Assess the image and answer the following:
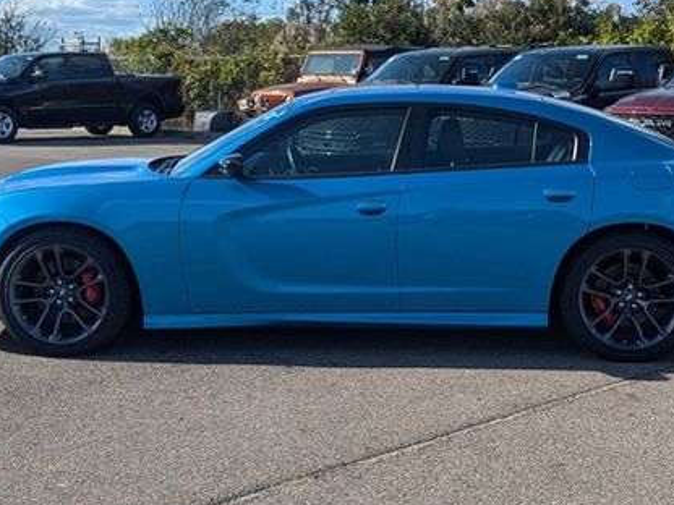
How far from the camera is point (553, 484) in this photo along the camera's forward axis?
3996 mm

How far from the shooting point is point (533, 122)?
5624mm

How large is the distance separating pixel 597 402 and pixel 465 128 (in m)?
1.67

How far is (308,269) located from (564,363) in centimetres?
148

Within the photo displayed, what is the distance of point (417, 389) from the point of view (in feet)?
16.9

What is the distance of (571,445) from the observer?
4381 millimetres

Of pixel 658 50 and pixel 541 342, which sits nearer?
pixel 541 342

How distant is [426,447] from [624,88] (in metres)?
10.6

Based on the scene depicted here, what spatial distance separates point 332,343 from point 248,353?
19.9 inches

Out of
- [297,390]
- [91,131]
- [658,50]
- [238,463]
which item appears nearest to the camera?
[238,463]

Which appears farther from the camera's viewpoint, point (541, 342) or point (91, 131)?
point (91, 131)

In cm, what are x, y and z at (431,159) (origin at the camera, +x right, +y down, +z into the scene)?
(52, -51, 559)

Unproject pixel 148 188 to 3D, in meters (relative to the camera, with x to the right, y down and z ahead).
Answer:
(-1.02, -0.35, 5.60)

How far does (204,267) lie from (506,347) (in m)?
1.78

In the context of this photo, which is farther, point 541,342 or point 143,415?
point 541,342

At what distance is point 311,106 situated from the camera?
5.74 metres

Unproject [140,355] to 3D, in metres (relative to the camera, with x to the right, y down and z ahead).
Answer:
(-1.09, 0.57, 5.74)

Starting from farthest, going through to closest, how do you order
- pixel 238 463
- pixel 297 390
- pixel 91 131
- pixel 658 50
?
pixel 91 131 > pixel 658 50 > pixel 297 390 > pixel 238 463

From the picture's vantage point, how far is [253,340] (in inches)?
236

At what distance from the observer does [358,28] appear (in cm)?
3085

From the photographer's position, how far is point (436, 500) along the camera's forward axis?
3.87 m

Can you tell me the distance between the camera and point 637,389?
16.9 feet

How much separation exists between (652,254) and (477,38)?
79.9 ft
